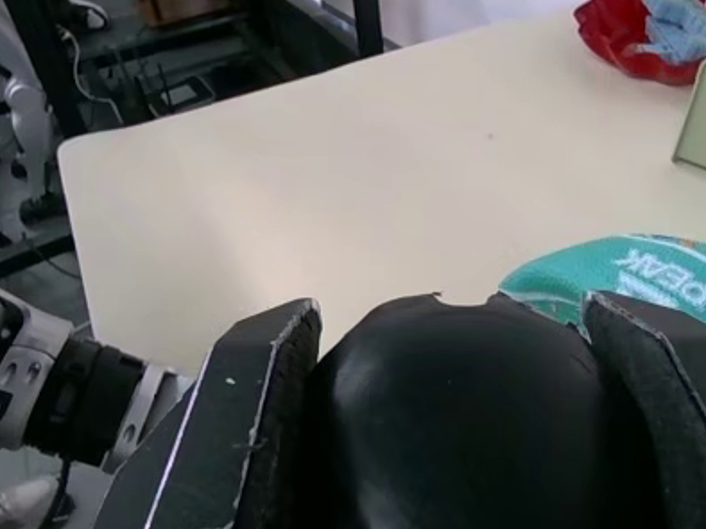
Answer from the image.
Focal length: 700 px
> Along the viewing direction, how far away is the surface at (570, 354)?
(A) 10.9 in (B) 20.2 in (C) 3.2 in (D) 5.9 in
C
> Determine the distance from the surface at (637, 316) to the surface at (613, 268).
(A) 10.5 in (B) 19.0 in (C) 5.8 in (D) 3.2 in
A
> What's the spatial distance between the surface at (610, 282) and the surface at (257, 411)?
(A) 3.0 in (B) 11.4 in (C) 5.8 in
B
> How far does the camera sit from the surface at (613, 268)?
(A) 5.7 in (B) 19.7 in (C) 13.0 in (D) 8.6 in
C
